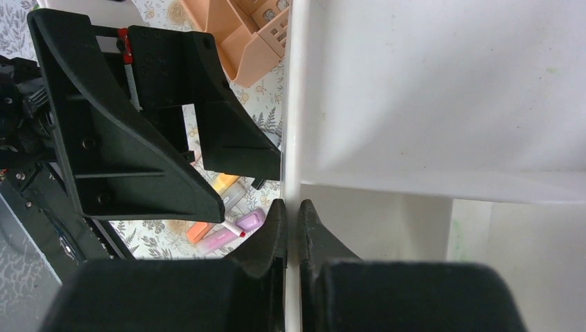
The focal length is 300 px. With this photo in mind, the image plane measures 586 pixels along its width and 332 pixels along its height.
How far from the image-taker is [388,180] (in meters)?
0.158

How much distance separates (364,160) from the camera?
0.155 m

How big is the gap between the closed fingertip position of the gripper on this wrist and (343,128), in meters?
0.046

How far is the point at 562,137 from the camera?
0.524 ft

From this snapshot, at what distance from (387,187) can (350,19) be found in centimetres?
8.5

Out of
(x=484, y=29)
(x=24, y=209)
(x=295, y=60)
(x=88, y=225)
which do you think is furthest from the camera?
(x=24, y=209)

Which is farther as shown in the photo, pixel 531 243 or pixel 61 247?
pixel 61 247

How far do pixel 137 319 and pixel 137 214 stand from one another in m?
0.141

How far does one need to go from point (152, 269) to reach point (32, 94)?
0.237m

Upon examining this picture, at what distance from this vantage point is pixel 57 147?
5.75 inches

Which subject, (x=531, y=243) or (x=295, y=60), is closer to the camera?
(x=295, y=60)

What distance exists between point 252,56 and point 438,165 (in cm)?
27.7

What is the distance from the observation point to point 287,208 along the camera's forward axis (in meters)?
0.127

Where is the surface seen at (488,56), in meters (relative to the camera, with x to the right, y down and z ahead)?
(0.099, -0.058, 0.151)

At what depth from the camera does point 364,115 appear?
0.151m

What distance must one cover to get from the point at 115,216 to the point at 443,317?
16.7 cm

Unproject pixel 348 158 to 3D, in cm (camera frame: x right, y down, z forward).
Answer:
(2.7, -0.6, 15.3)

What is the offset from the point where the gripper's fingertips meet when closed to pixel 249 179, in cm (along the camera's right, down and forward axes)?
(-6.7, -0.4, 29.1)

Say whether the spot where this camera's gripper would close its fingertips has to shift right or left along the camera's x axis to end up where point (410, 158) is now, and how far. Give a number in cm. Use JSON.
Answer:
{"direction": "right", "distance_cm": 6.3}

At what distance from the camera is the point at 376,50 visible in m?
0.145

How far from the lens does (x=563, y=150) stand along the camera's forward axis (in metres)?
0.161

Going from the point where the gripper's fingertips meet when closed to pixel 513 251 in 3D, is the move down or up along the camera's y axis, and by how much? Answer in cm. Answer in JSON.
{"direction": "down", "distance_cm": 4.0}

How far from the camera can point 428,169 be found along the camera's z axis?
163 millimetres

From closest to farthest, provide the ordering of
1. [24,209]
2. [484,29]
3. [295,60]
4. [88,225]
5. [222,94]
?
[295,60]
[484,29]
[222,94]
[88,225]
[24,209]

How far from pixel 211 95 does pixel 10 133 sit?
0.131 metres

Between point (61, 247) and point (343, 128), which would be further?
point (61, 247)

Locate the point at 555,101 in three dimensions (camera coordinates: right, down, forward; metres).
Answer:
(0.137, -0.036, 0.156)
